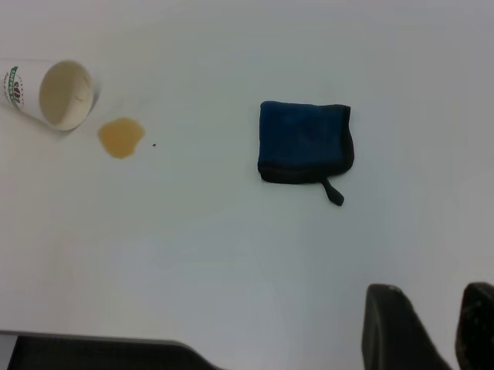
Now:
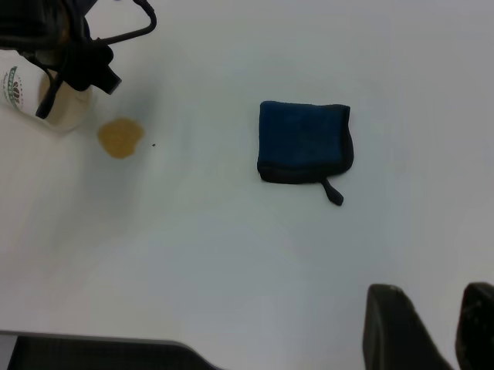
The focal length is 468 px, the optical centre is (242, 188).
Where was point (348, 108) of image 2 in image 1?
[348, 108]
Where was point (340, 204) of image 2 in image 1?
[340, 205]
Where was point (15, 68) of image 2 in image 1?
[15, 68]
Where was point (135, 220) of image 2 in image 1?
[135, 219]
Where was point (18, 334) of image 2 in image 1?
[18, 335]
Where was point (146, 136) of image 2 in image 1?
[146, 136]
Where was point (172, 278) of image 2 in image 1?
[172, 278]
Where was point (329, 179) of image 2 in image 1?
[329, 179]
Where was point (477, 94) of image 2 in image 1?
[477, 95]
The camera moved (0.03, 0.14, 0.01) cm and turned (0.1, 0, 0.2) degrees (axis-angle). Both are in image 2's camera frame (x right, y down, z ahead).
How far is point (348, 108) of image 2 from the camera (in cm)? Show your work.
Same point in image 1: (348, 108)
Lens distortion: small
Corrected for the turn = (348, 108) rotated by (-0.1, 0, -0.2) degrees = (348, 108)
Shift in x = 348 - 348 = 0 px, too small to triangulate
Depth by eye: about 59.9 cm
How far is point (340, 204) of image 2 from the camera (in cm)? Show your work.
Same point in image 1: (340, 205)
Lens distortion: small
Corrected for the turn = (340, 205) rotated by (-0.1, 0, -0.2) degrees = (340, 205)
Shift in y = 205 - 204 = 1 px, too small to triangulate
Depth by eye: about 53.9 cm
